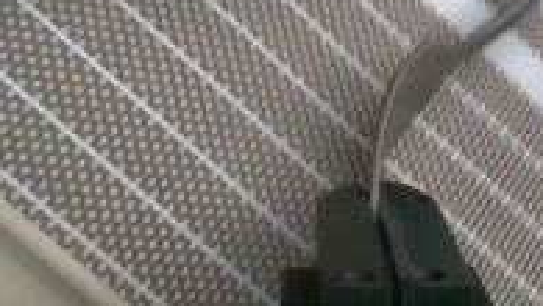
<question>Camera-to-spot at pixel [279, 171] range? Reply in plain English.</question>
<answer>The range from the camera to the spot at pixel [279, 171] is 119 mm.</answer>
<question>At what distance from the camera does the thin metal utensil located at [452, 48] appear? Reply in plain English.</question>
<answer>Along the camera's viewing axis, the thin metal utensil located at [452, 48] is 136 mm out.</answer>
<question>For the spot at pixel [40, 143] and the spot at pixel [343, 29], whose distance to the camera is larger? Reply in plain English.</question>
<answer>Ranking the spot at pixel [40, 143] and the spot at pixel [343, 29] by depth, the farther comes out as the spot at pixel [343, 29].</answer>
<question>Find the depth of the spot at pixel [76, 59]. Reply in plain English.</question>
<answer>The spot at pixel [76, 59] lies at roughly 115 mm from the camera.</answer>
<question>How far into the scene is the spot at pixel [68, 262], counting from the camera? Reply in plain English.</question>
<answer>The spot at pixel [68, 262] is at a depth of 97 mm.</answer>
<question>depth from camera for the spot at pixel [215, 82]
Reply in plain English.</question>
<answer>From the lens, the spot at pixel [215, 82] is about 121 mm away.</answer>
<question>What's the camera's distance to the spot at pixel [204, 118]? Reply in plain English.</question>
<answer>From the viewpoint of this photo, the spot at pixel [204, 118] is 118 mm away.</answer>
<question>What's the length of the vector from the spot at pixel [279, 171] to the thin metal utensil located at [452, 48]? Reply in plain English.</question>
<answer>The vector from the spot at pixel [279, 171] to the thin metal utensil located at [452, 48] has a length of 51 mm.</answer>
